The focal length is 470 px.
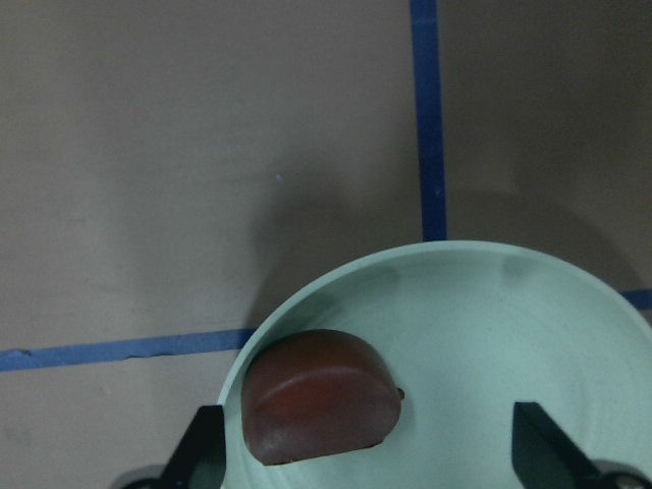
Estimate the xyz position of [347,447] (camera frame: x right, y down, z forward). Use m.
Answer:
(0.007, 0.078, 0.182)

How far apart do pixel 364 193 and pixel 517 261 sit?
0.064m

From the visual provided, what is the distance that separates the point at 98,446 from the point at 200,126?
0.166 meters

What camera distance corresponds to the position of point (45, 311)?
211mm

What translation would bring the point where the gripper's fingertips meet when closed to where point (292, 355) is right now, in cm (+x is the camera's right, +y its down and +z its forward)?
(-2.6, -1.6, 2.1)

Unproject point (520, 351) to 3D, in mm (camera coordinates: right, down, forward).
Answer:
(84, 47, 208)

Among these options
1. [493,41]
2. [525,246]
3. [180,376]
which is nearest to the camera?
[493,41]

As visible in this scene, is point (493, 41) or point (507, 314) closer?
point (493, 41)

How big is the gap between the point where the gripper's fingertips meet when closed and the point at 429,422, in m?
0.074

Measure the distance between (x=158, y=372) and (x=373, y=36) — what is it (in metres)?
0.172

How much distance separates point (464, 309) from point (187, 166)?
0.129 meters

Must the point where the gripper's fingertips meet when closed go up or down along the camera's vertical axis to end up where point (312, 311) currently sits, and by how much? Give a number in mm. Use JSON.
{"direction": "up", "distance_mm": 31}

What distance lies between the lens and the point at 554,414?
0.217 metres

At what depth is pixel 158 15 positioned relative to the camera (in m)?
0.173

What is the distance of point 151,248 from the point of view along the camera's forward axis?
20.1 centimetres

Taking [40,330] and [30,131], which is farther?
[40,330]

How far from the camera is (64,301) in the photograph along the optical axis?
0.209m

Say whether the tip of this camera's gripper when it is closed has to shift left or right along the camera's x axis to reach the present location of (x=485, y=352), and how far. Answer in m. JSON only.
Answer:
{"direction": "right", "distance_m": 0.057}

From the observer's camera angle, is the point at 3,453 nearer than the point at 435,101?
No

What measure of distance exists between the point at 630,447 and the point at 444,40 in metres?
0.189

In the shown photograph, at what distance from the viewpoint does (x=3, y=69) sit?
0.589 feet

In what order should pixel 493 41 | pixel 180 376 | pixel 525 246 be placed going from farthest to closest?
pixel 180 376, pixel 525 246, pixel 493 41

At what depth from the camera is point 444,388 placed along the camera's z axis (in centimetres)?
21.5

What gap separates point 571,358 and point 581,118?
10.1cm

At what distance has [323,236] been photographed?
198mm

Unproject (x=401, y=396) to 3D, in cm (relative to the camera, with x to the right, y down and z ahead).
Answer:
(3.2, 6.5, 20.5)

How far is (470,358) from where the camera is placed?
0.689ft
